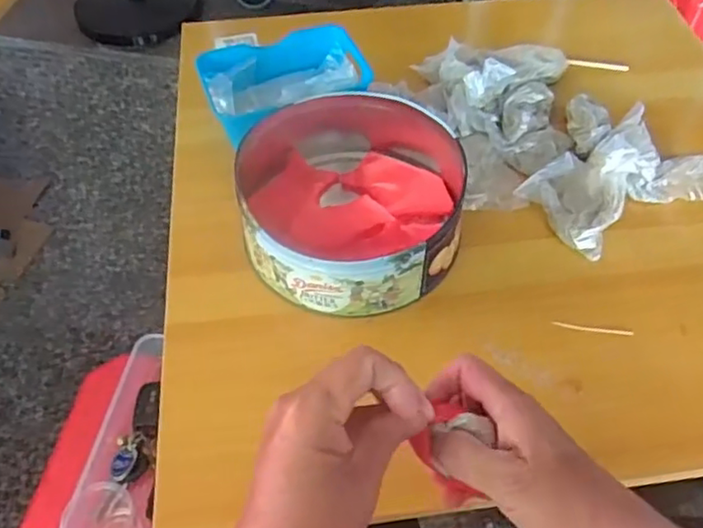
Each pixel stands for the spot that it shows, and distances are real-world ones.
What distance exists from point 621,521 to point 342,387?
5.71 inches

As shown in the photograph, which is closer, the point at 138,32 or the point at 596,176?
the point at 596,176

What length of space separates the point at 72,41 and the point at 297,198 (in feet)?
4.415

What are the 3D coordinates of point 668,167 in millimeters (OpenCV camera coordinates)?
(303, -92, 610)

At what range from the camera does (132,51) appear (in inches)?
63.06

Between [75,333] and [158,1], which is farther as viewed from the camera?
[158,1]

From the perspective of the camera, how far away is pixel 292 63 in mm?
645

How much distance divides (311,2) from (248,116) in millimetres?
1286

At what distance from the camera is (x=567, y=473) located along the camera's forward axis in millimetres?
312

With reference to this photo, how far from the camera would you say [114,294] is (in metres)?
1.167

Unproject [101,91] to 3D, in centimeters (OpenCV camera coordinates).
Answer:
(-58.9, -40.7, 152.0)

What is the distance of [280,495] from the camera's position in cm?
28.9

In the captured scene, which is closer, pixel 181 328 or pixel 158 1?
pixel 181 328

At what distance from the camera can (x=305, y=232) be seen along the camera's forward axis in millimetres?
516

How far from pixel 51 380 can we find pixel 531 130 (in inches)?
34.02

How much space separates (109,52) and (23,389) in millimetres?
921

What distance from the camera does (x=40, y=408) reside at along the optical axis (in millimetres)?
1030

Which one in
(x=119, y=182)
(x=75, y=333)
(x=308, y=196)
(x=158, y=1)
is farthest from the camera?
(x=158, y=1)

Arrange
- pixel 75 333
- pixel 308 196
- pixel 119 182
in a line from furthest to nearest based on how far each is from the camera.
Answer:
pixel 119 182, pixel 75 333, pixel 308 196

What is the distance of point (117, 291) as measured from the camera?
3.842 feet

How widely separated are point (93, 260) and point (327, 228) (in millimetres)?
823

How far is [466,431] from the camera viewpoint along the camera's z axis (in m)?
0.343

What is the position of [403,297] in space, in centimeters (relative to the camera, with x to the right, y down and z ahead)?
(4.1, 2.6, 50.8)
